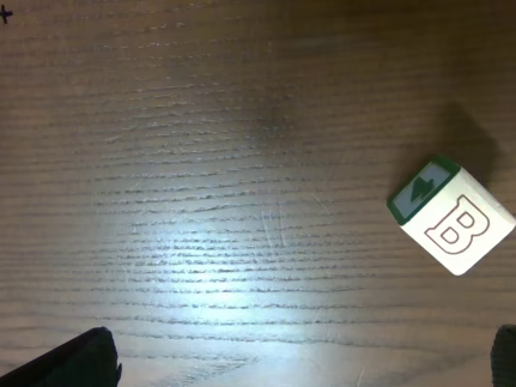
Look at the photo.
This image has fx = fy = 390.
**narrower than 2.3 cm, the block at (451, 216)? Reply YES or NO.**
NO

